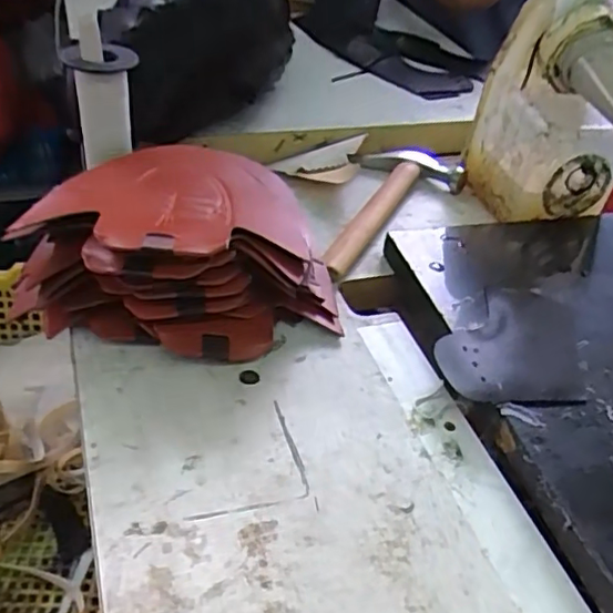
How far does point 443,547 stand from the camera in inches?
15.31

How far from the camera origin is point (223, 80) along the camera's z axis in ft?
2.267

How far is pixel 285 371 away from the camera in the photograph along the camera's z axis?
489 millimetres

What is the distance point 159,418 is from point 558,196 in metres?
0.444

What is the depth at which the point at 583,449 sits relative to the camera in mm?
425

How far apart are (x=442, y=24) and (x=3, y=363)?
89.2cm

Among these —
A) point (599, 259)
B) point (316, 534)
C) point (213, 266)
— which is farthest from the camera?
point (599, 259)

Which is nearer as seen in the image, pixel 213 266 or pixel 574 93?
pixel 213 266

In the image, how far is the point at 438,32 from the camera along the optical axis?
3.919ft

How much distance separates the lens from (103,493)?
0.391 meters

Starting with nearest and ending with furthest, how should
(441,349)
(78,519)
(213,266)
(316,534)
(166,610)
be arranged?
(166,610)
(316,534)
(213,266)
(441,349)
(78,519)

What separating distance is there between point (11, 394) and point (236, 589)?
0.555 m

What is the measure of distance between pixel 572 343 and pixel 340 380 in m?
0.183

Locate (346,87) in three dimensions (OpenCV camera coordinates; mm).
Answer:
(52, -287, 877)

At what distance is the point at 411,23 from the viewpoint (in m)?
1.202

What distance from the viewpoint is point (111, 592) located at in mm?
346

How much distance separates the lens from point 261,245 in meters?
0.463

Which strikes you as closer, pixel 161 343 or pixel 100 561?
pixel 100 561

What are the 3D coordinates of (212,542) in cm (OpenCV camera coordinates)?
(-5.4, 13.5, 37.4)

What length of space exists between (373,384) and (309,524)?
0.131m

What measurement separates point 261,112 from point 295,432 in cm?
44.1

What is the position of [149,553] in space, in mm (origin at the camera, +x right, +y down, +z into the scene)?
(-88, 138, 366)
